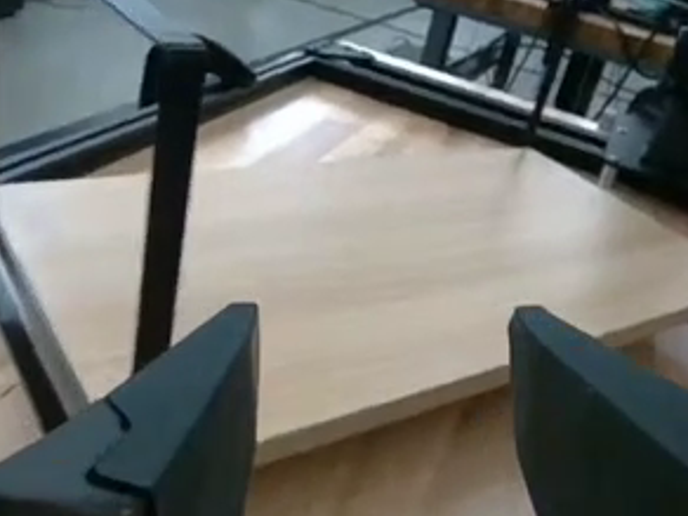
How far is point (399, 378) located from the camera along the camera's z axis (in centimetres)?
30.1

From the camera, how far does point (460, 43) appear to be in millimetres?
2298

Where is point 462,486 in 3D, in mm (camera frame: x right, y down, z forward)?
(50, 96, 329)

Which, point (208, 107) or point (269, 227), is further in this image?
point (208, 107)

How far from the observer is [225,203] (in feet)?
1.347

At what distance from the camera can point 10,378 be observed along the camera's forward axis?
0.323 meters

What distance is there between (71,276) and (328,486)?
0.451 ft

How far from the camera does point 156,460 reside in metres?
0.064

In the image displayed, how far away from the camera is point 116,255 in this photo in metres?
0.340

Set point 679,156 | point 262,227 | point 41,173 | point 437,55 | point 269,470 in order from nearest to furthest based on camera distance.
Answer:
point 269,470
point 262,227
point 41,173
point 679,156
point 437,55

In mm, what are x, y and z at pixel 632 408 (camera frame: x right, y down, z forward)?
(28, 14, 75)

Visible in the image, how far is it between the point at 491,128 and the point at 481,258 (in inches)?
14.41

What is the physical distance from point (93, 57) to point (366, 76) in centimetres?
299.5

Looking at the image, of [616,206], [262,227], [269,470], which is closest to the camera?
[269,470]

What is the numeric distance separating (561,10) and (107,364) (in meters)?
1.635

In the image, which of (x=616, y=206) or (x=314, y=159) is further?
(x=314, y=159)

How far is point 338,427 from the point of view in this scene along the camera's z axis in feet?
0.905

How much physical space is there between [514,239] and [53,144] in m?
0.297

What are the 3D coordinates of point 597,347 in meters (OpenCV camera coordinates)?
(0.030, 0.010, 0.091)

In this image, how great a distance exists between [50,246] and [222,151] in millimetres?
254

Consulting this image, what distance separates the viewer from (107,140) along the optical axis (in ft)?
1.683

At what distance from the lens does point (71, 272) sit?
0.323 meters

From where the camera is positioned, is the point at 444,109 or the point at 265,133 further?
the point at 444,109
